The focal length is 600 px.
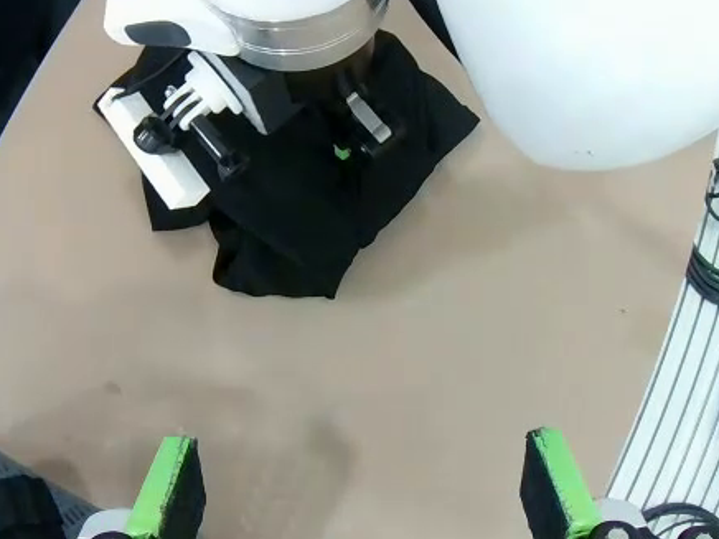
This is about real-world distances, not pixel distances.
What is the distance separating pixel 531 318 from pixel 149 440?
0.32m

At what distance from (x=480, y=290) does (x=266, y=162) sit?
0.20 m

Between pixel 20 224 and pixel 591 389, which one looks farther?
pixel 591 389

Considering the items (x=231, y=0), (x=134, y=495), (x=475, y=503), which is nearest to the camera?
(x=231, y=0)

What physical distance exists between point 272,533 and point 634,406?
321 millimetres

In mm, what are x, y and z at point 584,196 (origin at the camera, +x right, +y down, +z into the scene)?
(194, -62, 487)

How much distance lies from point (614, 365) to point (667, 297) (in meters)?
0.08

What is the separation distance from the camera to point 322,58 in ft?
0.80

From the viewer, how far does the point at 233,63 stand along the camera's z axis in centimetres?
25.4

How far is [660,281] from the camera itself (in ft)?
1.60

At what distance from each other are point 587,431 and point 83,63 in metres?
0.53

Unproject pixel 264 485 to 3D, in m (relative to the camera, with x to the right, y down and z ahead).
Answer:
(-0.072, 0.167, 0.436)

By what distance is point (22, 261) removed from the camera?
0.43 metres

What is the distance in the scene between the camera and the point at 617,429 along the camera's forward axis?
471mm

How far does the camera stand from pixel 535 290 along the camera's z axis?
1.555 feet

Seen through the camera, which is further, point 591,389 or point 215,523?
point 591,389

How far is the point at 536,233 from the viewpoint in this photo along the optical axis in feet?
1.57

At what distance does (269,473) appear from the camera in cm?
43.8

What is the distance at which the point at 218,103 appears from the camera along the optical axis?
0.28m

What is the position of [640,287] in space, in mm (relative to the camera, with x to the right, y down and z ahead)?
(247, 17, 485)

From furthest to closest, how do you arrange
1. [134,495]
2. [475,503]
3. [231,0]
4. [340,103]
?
[475,503] > [134,495] > [340,103] > [231,0]

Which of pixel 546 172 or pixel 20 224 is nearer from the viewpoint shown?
pixel 20 224

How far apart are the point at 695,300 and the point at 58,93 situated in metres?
0.71
